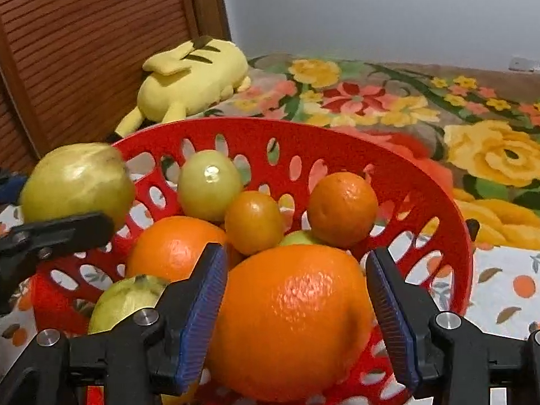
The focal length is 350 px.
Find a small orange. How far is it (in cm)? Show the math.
Pixel: (253, 220)
Edge pixels: (228, 238), (279, 207)
Size in the image = sqrt((279 - 228)^2 + (238 - 207)^2) = 60 px
Physical size: about 3.4 cm
Distance = focal length * physical size / size in the image = 350 * 3.4 / 60 = 19.8 cm
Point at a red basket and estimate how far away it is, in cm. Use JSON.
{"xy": [423, 195], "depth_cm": 18.7}
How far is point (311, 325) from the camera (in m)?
0.13
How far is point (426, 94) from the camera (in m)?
1.06
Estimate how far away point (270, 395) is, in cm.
13.1
